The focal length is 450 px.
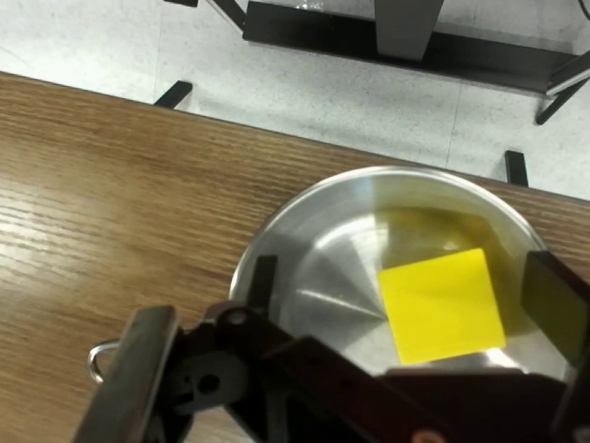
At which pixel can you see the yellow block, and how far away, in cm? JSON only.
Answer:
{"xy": [442, 307], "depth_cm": 17.0}

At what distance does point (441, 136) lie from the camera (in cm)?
86.2

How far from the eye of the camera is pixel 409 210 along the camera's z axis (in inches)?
7.36

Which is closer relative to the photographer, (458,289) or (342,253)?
(458,289)

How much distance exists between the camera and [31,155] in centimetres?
23.0

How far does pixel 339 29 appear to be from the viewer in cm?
83.4

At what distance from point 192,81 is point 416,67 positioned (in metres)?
0.45

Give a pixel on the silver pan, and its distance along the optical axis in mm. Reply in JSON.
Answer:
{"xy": [316, 255], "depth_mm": 200}

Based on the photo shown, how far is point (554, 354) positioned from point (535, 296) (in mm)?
43

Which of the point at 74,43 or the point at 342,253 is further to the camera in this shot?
the point at 74,43

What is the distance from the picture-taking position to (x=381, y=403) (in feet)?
0.25

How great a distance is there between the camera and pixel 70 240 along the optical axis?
0.758 ft

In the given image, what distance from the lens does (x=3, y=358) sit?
0.25 meters

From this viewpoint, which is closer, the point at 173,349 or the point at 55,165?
the point at 173,349

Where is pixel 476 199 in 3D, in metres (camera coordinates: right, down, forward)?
(0.071, -0.009, 0.172)

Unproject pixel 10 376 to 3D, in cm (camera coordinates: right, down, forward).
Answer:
(-14.9, 8.1, 24.7)

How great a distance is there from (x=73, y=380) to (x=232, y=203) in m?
0.13

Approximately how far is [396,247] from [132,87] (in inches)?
35.44

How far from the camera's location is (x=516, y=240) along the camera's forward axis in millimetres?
172
